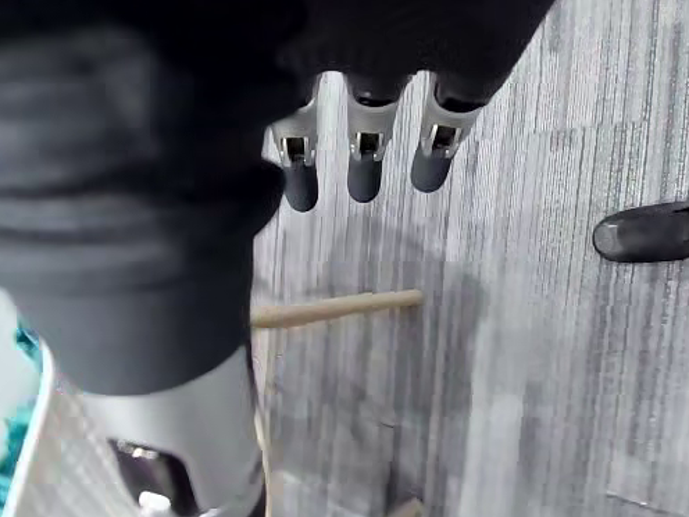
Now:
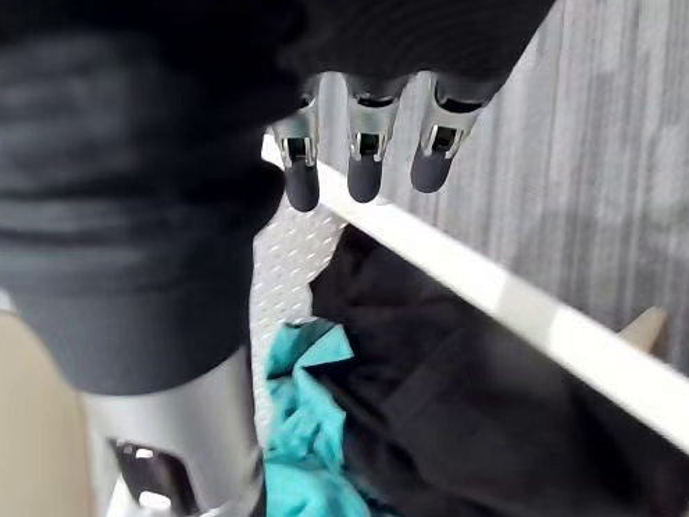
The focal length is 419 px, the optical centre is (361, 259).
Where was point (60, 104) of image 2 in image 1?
on the gripper
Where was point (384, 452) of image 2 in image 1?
hidden
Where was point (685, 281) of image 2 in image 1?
[433, 268]
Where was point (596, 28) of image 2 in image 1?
hidden
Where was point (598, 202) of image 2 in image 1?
[382, 206]
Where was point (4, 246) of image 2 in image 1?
on the gripper
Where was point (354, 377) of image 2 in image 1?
hidden
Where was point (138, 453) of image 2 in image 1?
on the gripper
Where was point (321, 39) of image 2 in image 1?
on the gripper
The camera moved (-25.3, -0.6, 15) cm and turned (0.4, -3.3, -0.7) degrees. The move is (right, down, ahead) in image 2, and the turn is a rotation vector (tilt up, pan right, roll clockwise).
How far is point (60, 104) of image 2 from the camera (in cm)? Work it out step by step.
Match in image 1: it moves with the camera, so can't triangulate
Depth ≈ 3.9 cm
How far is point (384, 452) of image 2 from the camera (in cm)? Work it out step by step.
Match in image 1: hidden, so can't triangulate
Depth ≈ 29.1 cm
